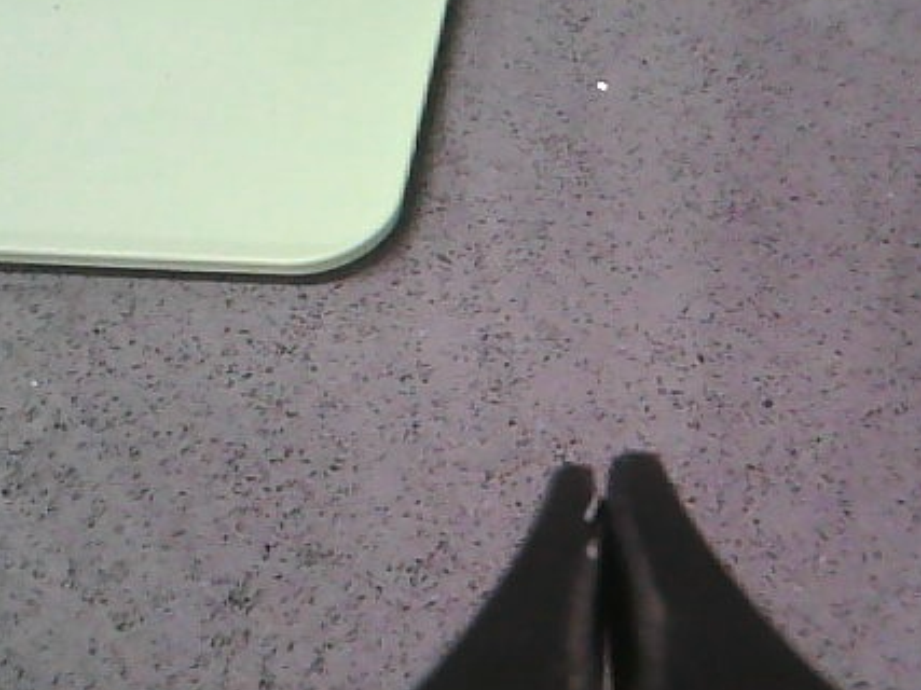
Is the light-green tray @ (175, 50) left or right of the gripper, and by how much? Left 183 millimetres
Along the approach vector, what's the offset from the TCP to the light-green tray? 352 millimetres
